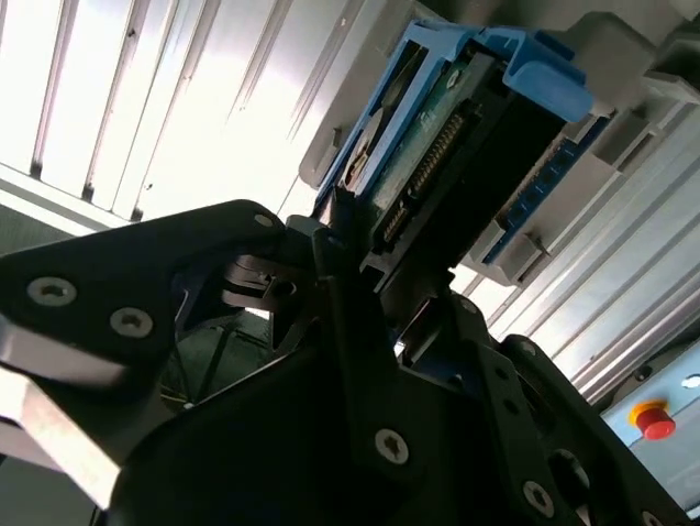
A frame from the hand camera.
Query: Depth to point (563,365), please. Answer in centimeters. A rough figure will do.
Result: About 44 centimeters
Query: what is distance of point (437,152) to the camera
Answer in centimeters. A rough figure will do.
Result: About 11 centimeters
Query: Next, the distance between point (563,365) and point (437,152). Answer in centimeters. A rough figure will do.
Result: About 40 centimeters
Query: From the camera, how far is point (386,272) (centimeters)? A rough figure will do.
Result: About 12 centimeters
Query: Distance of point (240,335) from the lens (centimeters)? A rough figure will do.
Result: About 145 centimeters
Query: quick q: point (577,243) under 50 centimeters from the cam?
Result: Yep
